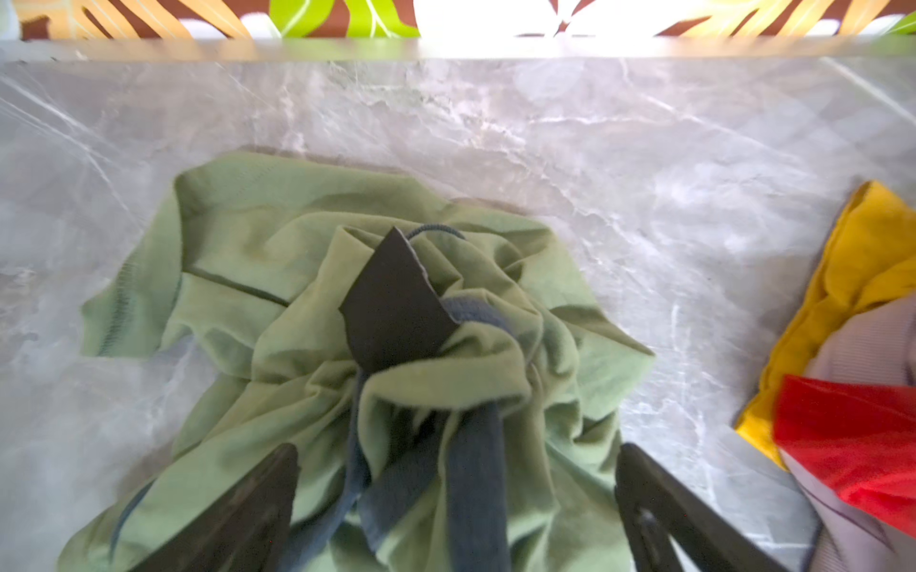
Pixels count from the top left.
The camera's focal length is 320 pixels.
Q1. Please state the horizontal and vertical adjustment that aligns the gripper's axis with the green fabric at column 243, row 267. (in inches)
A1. left by 4.2, up by 0.8

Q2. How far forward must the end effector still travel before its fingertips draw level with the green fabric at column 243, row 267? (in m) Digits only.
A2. 0.090

